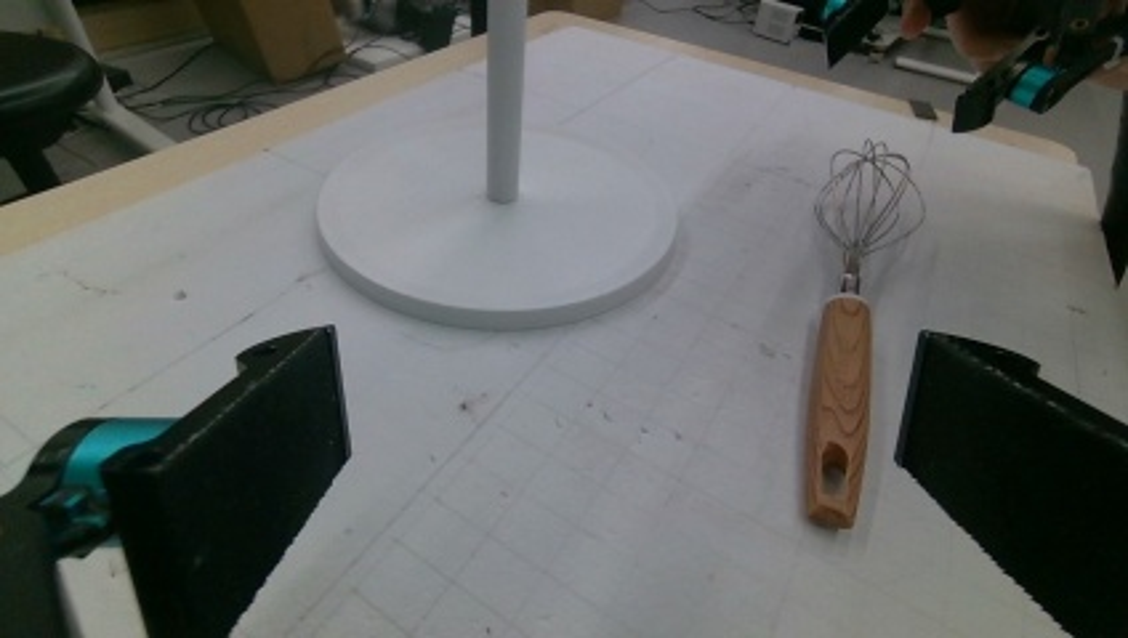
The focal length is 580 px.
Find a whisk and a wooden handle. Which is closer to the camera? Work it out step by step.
Whisk: pixel (863, 216), depth ≈ 38.5 cm
Wooden handle: pixel (836, 413), depth ≈ 23.2 cm
Compare the depths: 23.2 < 38.5
Closer to the camera: wooden handle
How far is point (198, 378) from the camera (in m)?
0.24
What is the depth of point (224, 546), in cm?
6.5
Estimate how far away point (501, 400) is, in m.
0.25
